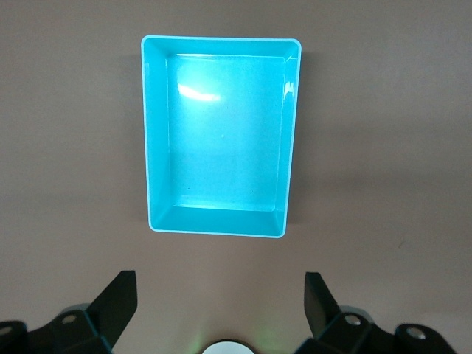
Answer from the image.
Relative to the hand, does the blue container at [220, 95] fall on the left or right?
left
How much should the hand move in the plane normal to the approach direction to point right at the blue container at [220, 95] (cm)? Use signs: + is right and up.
(-2.5, 18.9)
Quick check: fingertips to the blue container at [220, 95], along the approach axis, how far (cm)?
39.4
